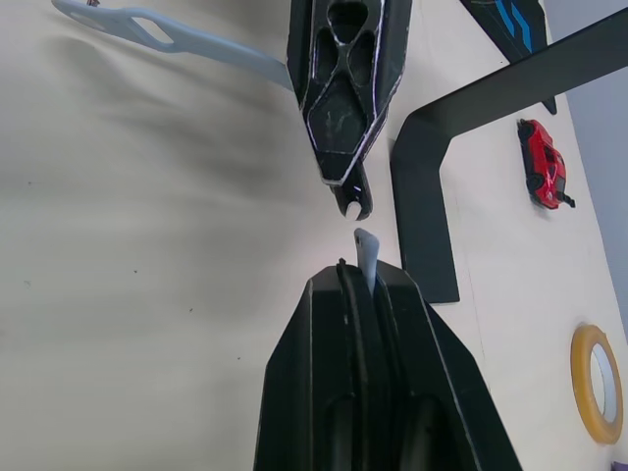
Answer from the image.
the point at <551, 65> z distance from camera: 190 millimeters
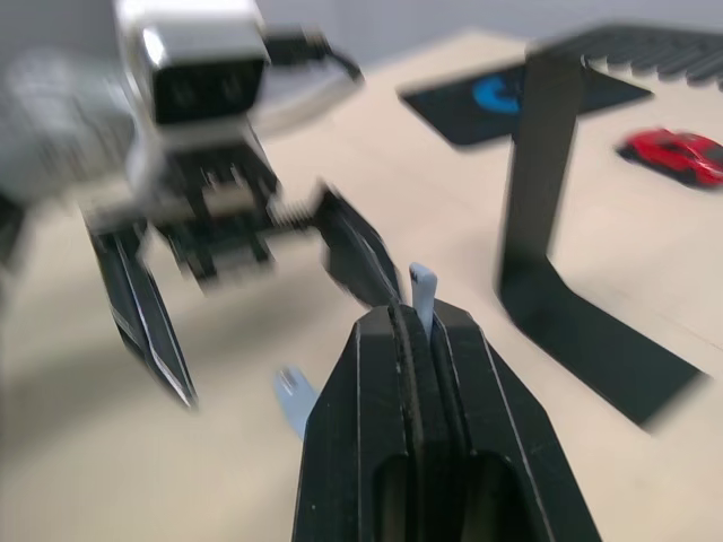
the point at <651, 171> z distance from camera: 408 millimeters
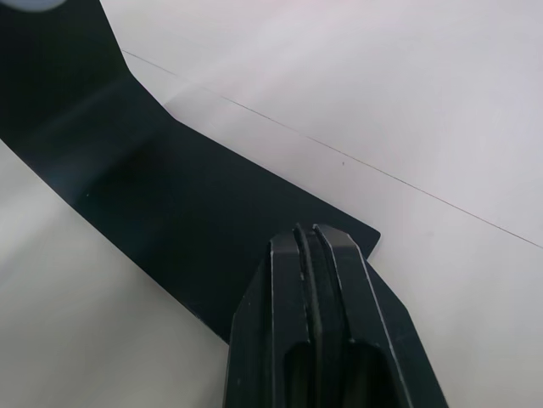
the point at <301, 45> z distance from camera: 173 millimeters
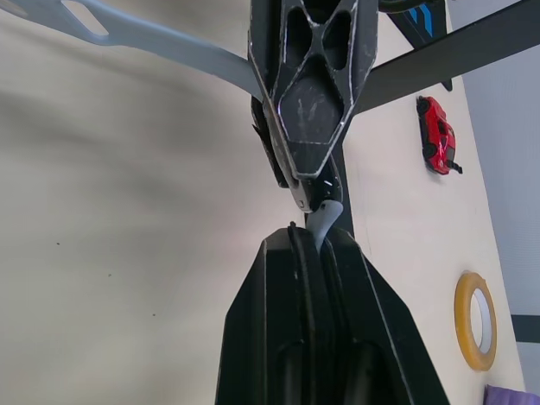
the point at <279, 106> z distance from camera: 74 millimeters
